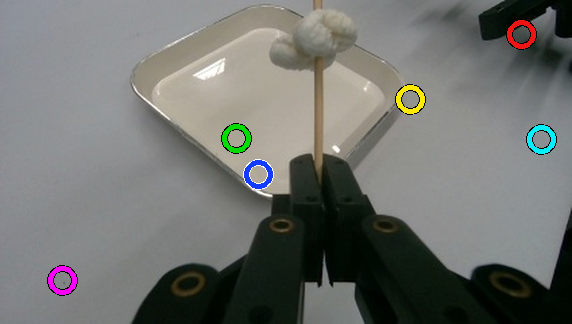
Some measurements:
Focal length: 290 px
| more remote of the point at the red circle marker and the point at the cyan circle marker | The point at the red circle marker. |
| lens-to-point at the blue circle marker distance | 17.6 centimeters. |
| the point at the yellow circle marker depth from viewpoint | 23.2 centimeters. |
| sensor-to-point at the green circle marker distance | 19.0 centimeters. |
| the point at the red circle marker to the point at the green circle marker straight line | 32.8 centimeters. |
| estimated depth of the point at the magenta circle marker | 13.5 centimeters. |
